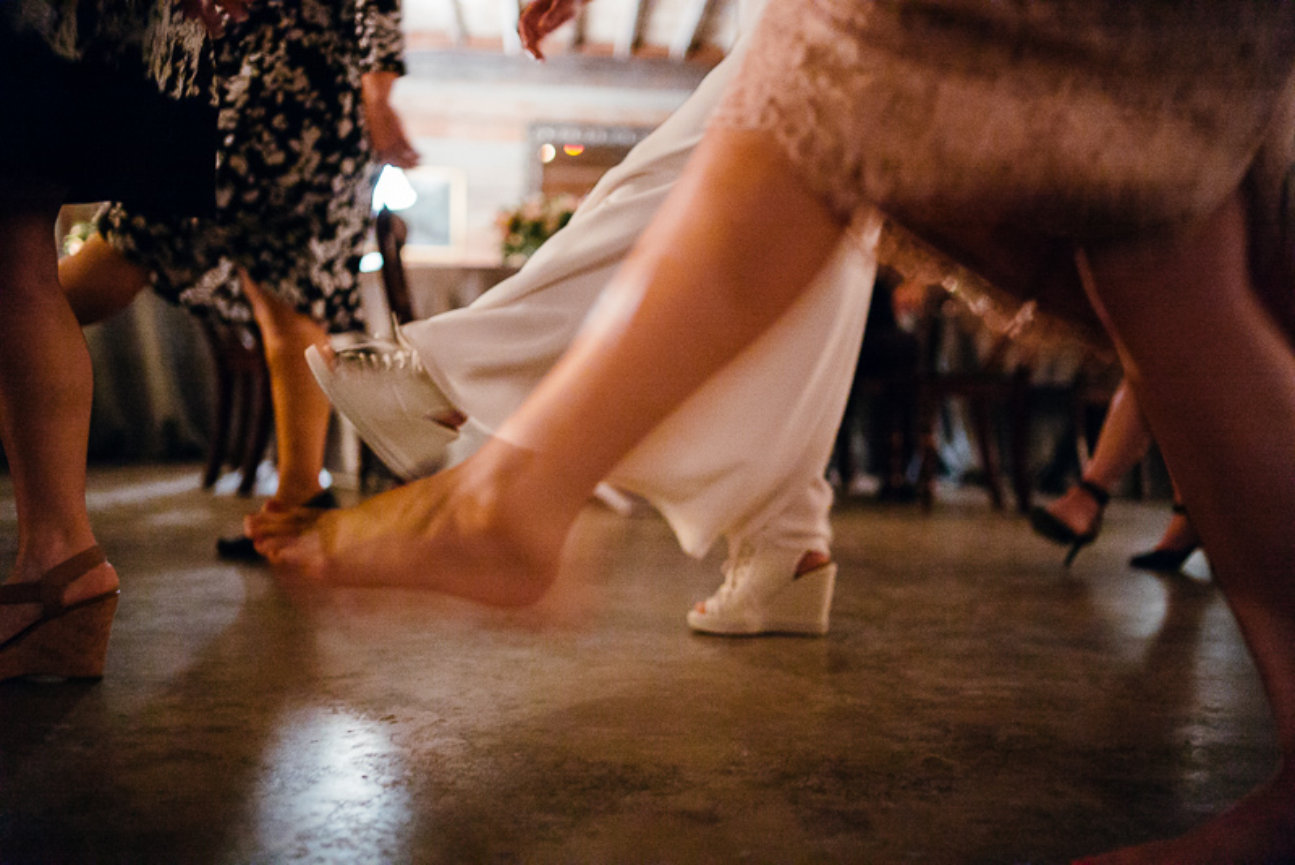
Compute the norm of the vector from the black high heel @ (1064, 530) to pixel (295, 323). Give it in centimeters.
Roughly 171.9cm.
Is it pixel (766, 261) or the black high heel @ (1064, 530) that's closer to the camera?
Pixel (766, 261) is closer.
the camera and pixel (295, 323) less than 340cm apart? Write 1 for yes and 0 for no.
1
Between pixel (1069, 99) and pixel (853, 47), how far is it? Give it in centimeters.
Approximately 20.3cm.
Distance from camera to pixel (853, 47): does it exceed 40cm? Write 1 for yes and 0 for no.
1
